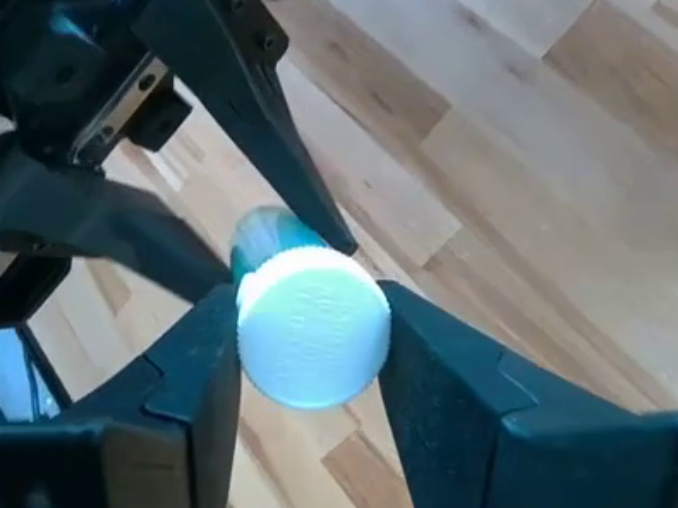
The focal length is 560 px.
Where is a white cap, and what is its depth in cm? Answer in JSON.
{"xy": [311, 297], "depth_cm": 9.1}
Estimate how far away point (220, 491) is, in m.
0.079
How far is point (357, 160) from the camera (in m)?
0.338
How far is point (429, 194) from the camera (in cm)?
31.5
